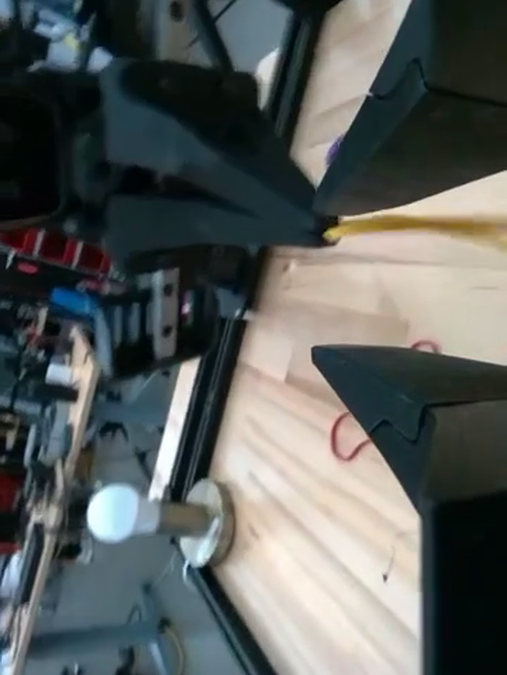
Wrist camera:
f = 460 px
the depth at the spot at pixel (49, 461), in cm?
187.3
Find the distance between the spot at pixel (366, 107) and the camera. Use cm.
7.3
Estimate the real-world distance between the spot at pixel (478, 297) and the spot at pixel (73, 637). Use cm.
273.5
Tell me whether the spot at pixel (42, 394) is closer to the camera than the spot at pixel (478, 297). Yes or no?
no
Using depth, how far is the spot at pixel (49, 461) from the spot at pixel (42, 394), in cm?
28.6
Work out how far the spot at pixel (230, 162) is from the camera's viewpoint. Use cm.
12.7
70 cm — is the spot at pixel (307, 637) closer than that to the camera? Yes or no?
yes
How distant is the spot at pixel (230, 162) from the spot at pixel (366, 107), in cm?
6.1
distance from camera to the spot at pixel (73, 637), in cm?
232.7
